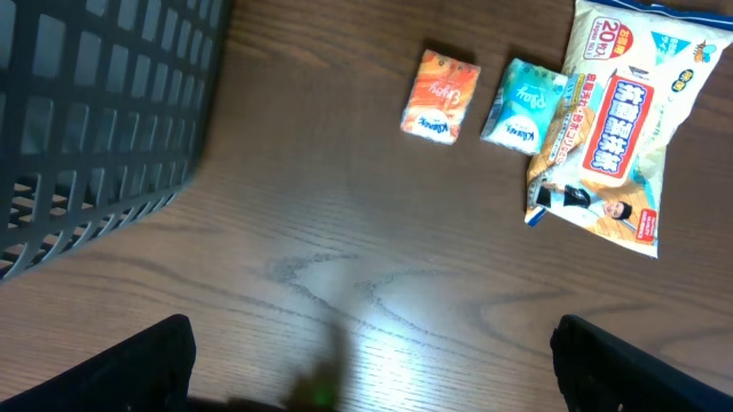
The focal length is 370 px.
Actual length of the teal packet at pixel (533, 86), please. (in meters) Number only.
0.074
